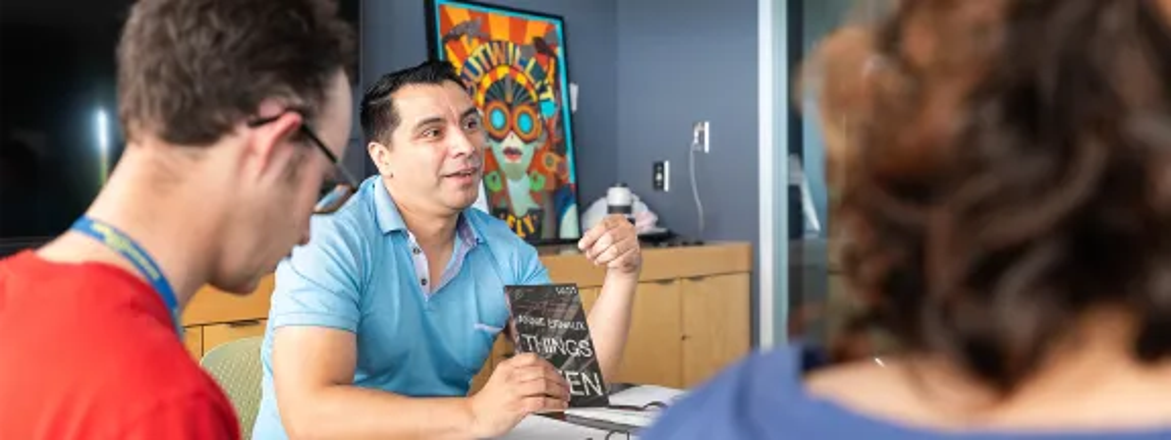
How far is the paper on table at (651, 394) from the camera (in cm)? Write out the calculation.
Opposite edges: (610, 394), (681, 394)
Real span ~ 12.7 cm
Span in the image = 681 - 610 = 71 px
Focal length ~ 1200 px
Distance = focal length * real span / span in the image = 1200 * 12.7 / 71 = 214.6 cm
